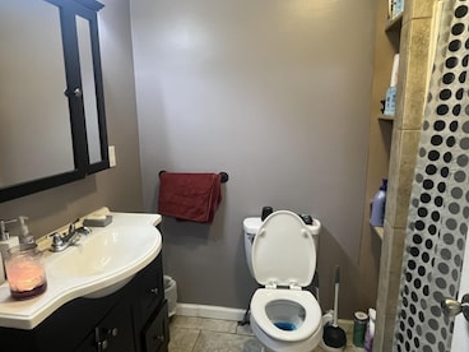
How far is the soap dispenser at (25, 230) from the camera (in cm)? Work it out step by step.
Opposite edges: (24, 216), (28, 248)
True size ~ 11.5 cm
Size in the image = sqrt((28 - 24)**2 + (248 - 216)**2) = 32 px
Focal length ~ 330 px
Depth = focal length * true size / size in the image = 330 * 11.5 / 32 = 118.6 cm
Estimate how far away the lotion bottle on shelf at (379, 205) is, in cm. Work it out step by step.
Opposite edges: (383, 178), (378, 227)
True size ~ 27.6 cm
Size in the image = sqrt((383 - 378)**2 + (227 - 178)**2) = 49 px
Depth = focal length * true size / size in the image = 330 * 27.6 / 49 = 185.9 cm
